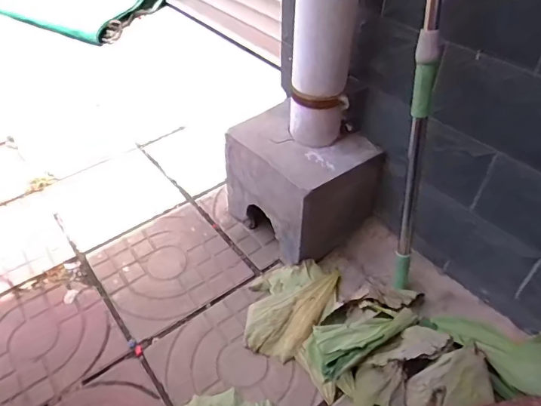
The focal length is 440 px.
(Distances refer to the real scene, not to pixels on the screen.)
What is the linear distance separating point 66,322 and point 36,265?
0.190 meters

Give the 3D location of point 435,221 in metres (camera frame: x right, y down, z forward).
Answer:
(0.305, 0.034, 0.821)

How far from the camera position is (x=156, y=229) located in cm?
103.7

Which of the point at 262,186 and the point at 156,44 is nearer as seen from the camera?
the point at 262,186

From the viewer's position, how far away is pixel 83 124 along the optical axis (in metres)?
1.332

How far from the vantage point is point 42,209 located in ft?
3.581

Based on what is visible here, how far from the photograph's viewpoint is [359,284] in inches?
35.52

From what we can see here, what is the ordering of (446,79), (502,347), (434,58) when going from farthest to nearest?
(502,347) → (446,79) → (434,58)

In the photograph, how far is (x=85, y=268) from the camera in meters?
0.973

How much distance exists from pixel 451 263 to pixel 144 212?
70.5 cm

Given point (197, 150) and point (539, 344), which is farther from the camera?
point (197, 150)

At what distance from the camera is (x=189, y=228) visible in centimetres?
104.2

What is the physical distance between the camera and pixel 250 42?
4.660 feet

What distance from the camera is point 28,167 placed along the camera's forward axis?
3.963ft

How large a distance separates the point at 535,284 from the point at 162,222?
772 millimetres

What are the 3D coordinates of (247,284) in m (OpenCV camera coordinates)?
(-0.049, 0.172, 0.917)

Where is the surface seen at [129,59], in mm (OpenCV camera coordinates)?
(-513, -522, 1569)

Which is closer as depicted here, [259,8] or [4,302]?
[4,302]

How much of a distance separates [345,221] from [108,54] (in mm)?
1206

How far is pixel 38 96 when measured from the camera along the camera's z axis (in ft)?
4.844

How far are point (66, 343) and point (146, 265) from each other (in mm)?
221

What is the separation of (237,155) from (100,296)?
417mm

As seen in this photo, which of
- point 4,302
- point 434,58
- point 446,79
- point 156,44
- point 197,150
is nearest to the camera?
point 434,58
